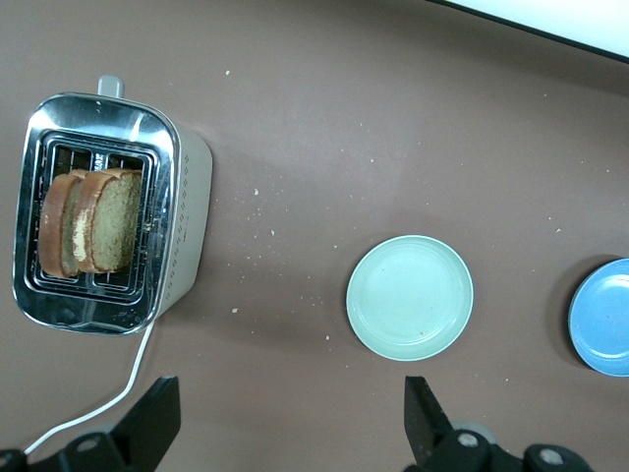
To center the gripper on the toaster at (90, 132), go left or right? left
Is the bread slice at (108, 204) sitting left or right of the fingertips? left
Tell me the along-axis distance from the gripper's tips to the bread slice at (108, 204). about 20.6 centimeters
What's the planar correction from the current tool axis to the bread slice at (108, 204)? left 19.0 centimeters; up 7.9 centimeters
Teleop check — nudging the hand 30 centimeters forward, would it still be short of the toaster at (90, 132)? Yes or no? no
